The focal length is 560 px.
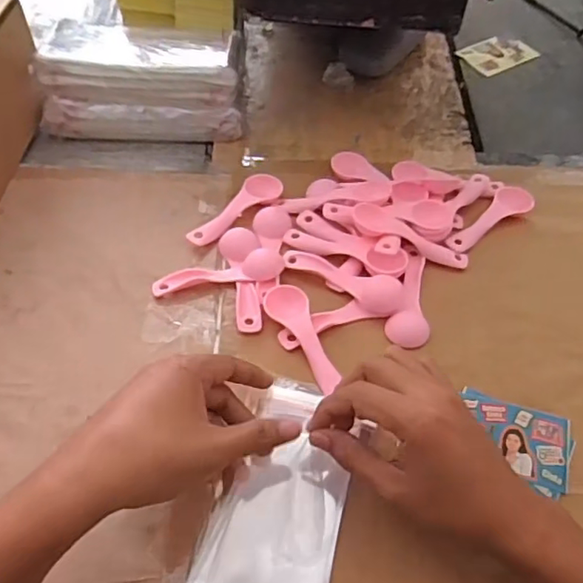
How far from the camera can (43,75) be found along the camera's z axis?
1.911 ft

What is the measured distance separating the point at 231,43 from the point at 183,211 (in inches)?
7.42

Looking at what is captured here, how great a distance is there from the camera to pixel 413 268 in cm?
50.1

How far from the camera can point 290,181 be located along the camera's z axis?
1.912ft

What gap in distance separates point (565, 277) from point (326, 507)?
0.300m

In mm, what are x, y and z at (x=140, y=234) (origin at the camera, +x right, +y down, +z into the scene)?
(-138, -48, 530)

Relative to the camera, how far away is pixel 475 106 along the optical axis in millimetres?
694

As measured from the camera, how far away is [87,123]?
61.2 centimetres

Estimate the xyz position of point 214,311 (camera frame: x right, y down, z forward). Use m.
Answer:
(-0.065, 0.019, 0.476)

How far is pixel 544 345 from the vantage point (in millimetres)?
470

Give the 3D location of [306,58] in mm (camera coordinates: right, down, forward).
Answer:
(18, -270, 723)

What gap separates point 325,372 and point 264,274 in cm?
10.8

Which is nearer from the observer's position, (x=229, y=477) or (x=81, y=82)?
(x=229, y=477)

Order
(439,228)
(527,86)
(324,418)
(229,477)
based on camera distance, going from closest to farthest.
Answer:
1. (324,418)
2. (229,477)
3. (439,228)
4. (527,86)

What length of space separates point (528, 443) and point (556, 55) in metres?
0.564

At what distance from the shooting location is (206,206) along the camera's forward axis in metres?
0.555

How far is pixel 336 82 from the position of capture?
682mm

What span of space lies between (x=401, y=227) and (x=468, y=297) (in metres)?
0.087

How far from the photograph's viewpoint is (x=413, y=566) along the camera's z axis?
35.8cm

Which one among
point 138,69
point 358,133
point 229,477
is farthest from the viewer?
point 358,133

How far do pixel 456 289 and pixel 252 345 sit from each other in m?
0.196

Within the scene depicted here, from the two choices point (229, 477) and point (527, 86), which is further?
point (527, 86)
